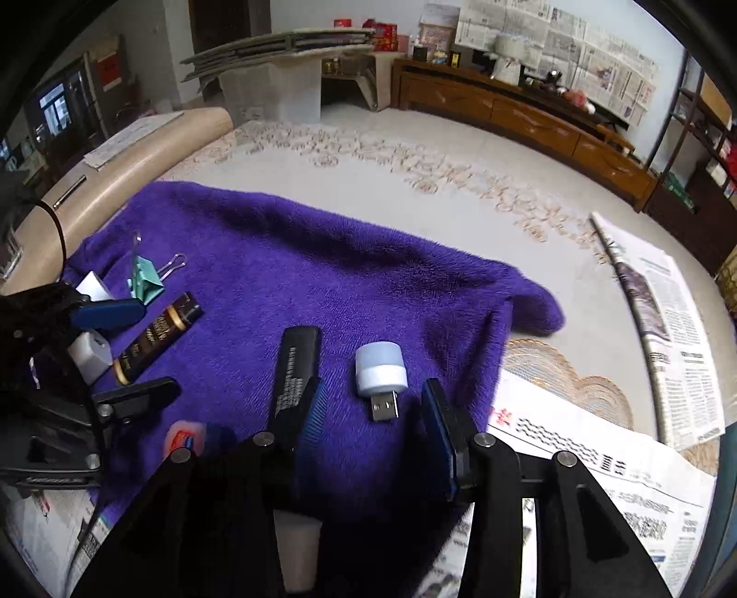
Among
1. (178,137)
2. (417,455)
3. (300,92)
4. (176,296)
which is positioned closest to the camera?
(417,455)

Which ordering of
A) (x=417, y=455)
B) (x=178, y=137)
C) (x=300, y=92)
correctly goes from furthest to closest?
(x=300, y=92), (x=178, y=137), (x=417, y=455)

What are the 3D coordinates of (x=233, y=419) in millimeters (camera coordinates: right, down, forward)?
(-71, 53, 124)

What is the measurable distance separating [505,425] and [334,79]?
2.18m

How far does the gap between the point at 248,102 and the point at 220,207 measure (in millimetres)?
1466

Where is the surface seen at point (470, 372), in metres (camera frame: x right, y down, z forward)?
(0.043, 0.026, 0.121)

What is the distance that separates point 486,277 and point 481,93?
70.47 inches

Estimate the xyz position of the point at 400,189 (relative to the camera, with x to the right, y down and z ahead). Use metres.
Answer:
(0.025, -0.116, 0.244)

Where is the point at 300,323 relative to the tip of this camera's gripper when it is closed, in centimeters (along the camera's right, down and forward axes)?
(-4.2, -3.2, 2.6)

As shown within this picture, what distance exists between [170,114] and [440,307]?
62.3 cm

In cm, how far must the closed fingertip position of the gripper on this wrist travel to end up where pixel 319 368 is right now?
3.2

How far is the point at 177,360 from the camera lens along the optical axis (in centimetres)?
13.8

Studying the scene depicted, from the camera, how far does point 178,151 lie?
292 millimetres

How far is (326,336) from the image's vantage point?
15.2 centimetres

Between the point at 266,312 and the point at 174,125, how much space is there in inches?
16.66

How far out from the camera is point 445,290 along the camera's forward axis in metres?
0.15

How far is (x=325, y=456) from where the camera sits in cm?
11.8

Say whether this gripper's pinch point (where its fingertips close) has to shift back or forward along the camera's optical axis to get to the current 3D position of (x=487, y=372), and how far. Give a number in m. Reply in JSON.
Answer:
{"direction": "back", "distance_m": 0.018}

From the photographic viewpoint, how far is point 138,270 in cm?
15.1

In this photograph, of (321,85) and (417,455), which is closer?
(417,455)

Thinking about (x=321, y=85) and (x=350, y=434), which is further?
(x=321, y=85)

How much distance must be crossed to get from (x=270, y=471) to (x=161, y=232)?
0.801 ft

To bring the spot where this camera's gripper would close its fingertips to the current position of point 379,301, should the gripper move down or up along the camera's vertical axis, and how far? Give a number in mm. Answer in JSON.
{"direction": "up", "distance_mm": 44}

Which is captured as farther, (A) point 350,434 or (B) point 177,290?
(B) point 177,290

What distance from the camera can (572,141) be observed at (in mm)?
1140

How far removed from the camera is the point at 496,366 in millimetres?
113

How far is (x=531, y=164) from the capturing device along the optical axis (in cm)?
122.1
